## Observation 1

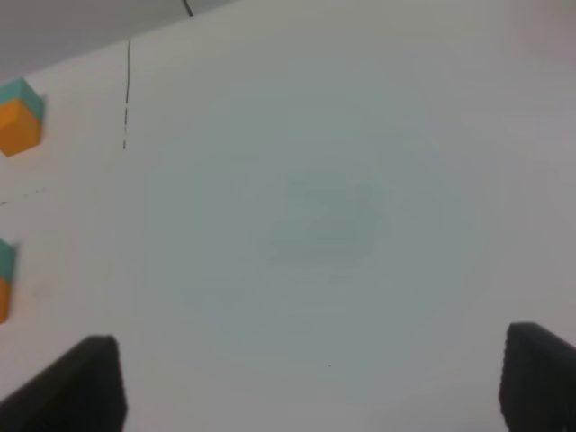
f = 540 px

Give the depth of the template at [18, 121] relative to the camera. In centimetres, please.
about 59.4 centimetres

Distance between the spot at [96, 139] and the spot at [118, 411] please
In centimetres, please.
about 51.5 centimetres

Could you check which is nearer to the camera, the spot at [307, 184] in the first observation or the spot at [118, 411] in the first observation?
the spot at [118, 411] in the first observation

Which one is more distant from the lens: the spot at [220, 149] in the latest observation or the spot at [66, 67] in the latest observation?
the spot at [66, 67] in the latest observation

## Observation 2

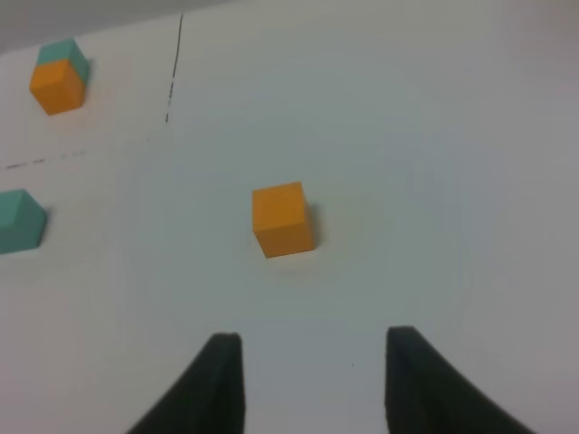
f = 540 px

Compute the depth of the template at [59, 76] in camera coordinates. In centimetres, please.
about 59.8 centimetres

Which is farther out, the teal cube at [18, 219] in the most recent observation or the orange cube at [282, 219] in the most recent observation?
the teal cube

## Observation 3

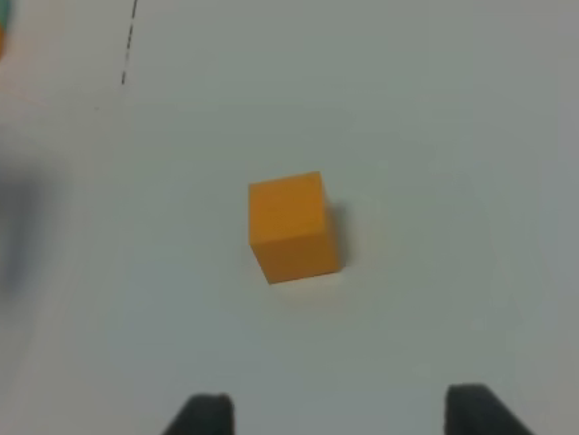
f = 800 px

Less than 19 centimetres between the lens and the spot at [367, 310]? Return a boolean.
false

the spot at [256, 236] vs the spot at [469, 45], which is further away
the spot at [469, 45]

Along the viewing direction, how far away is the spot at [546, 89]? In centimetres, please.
about 47.5 centimetres

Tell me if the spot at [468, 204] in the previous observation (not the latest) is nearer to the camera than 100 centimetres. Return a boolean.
true

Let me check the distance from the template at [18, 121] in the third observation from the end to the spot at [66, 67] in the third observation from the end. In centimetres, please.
about 12.8 centimetres

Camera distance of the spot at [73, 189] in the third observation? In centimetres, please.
about 52.0 centimetres

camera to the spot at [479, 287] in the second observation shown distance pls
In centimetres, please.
about 38.2 centimetres

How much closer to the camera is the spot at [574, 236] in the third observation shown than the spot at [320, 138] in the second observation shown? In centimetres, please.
9.5 centimetres

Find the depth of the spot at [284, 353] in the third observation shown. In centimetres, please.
about 41.0 centimetres

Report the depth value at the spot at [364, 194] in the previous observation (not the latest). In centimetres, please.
about 45.4 centimetres

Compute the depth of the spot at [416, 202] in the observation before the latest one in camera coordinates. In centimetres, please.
about 43.7 centimetres

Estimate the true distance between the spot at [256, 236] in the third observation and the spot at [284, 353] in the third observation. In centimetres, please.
about 6.2 centimetres

